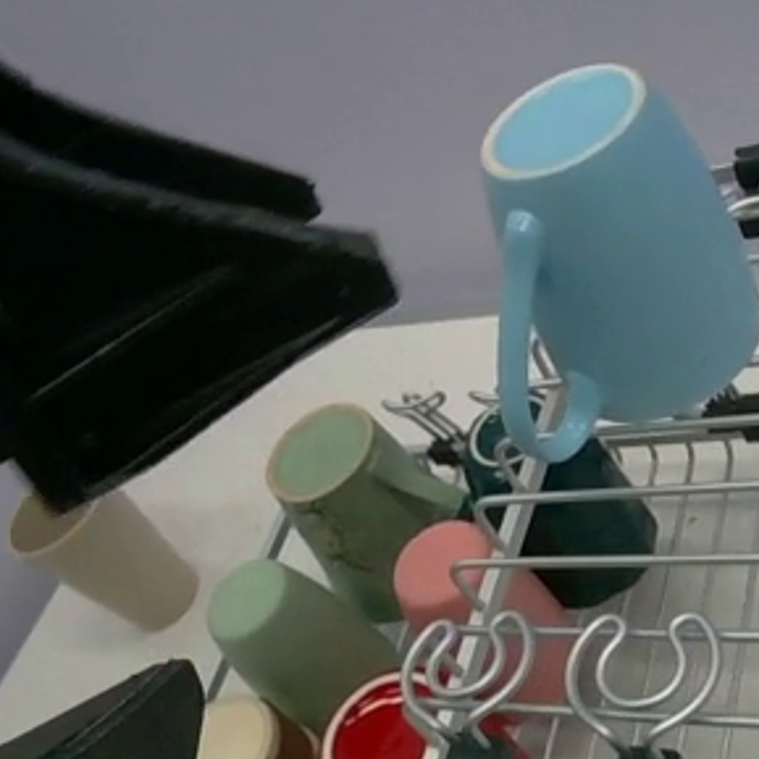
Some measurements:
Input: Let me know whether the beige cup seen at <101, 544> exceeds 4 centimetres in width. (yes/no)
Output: yes
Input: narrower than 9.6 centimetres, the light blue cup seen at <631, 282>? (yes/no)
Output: yes
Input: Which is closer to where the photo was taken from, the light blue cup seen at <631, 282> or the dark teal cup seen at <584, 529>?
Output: the light blue cup
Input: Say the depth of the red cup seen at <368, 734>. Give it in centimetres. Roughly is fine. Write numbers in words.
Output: forty-nine centimetres
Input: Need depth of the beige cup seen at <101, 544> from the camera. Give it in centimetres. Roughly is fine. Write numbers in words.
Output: seventy-three centimetres
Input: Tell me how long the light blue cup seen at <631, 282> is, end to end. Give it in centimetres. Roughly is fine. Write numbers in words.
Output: twelve centimetres
